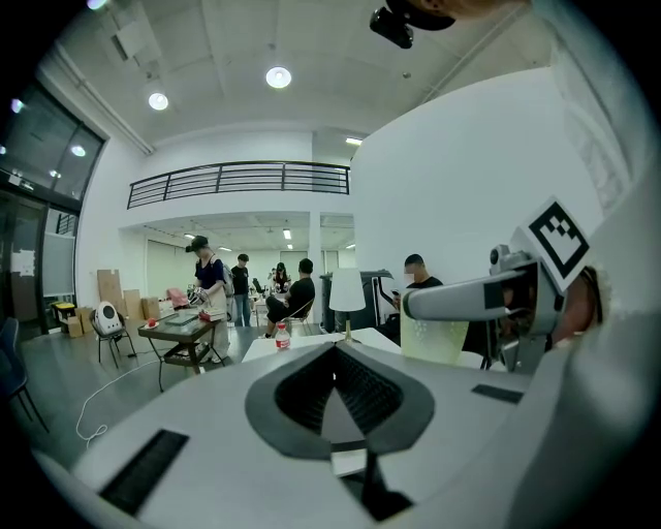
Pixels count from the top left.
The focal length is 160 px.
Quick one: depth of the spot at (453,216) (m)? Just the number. 1.10
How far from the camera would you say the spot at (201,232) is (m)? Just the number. 4.02
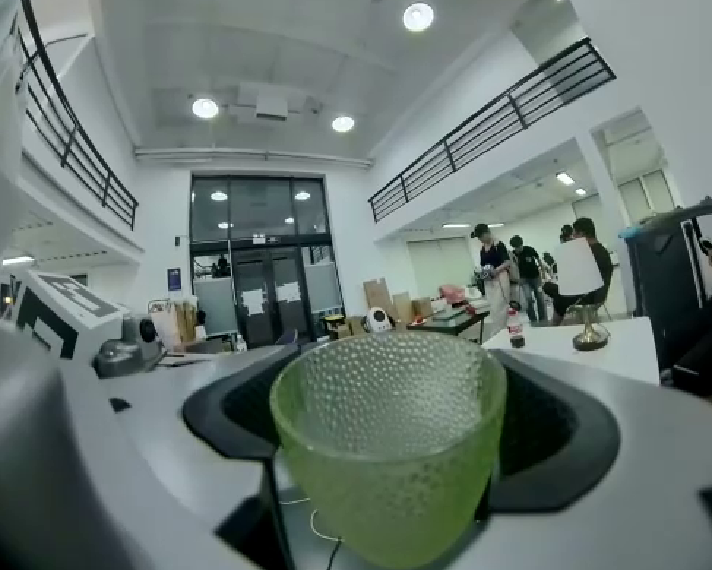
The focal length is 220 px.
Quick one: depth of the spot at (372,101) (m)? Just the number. 4.20
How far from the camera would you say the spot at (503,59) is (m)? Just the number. 1.93
